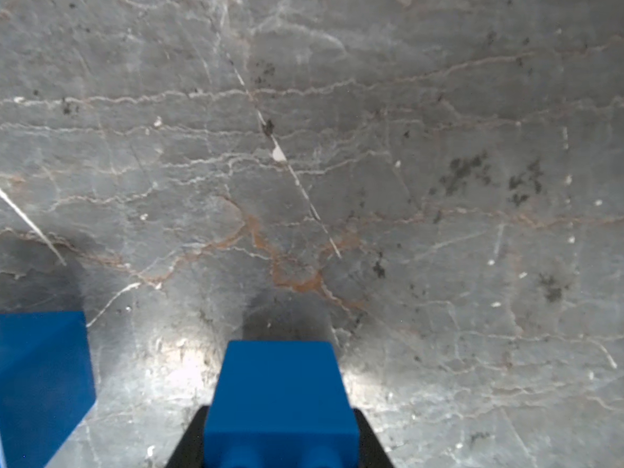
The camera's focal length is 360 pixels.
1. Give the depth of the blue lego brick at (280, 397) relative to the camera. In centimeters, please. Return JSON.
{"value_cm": 8.3}
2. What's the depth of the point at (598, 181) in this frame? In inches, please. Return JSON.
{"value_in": 4.4}
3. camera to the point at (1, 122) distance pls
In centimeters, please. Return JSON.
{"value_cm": 9.6}
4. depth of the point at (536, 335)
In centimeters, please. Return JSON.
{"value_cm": 12.1}
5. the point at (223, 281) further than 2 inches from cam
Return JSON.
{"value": true}
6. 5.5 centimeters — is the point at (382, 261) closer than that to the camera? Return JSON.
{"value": false}
